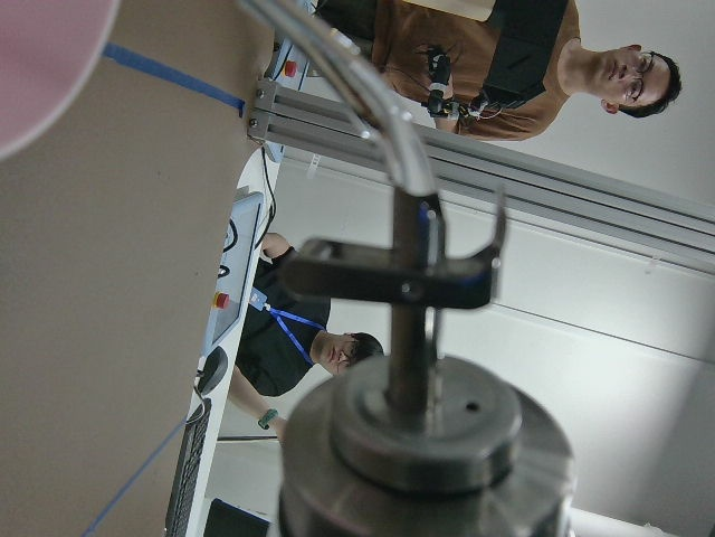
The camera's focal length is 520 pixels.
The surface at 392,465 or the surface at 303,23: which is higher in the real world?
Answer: the surface at 392,465
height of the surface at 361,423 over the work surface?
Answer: 19.0 cm
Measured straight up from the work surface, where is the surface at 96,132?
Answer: 0.0 cm
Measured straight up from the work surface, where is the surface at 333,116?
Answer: 9.5 cm
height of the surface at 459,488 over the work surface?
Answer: 21.9 cm
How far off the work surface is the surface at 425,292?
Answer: 19.7 cm
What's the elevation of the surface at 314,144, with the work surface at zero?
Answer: 8.1 cm
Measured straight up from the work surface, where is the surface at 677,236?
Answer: 49.4 cm
